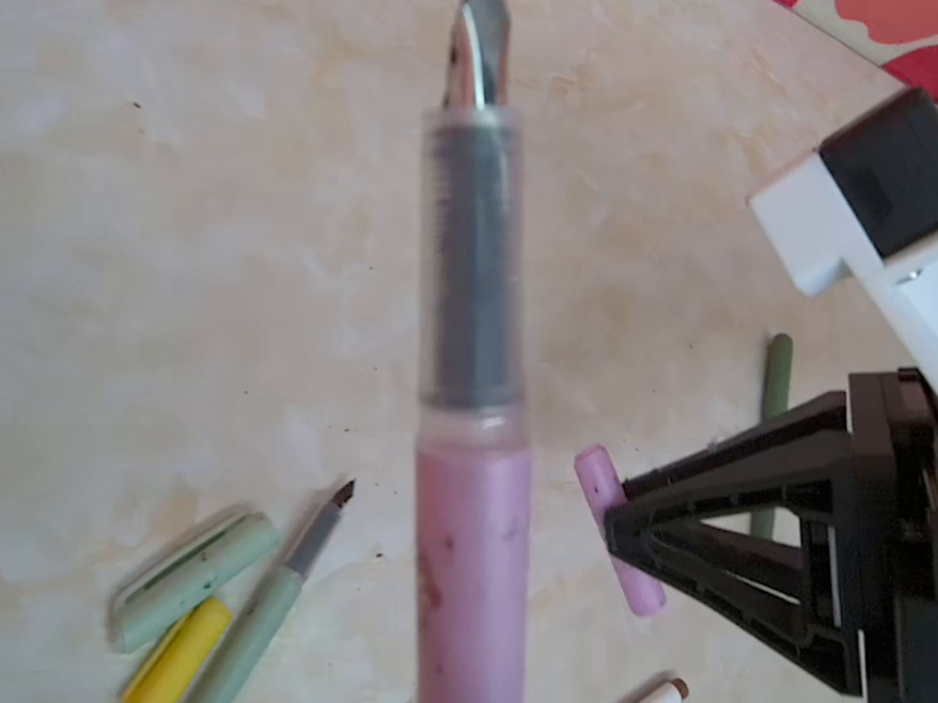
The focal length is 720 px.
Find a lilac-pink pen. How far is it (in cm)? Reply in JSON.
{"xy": [469, 436], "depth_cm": 6.9}
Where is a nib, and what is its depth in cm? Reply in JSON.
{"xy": [475, 79], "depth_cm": 6.7}
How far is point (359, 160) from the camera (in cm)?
33.8
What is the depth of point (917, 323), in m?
0.173
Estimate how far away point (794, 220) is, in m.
0.180
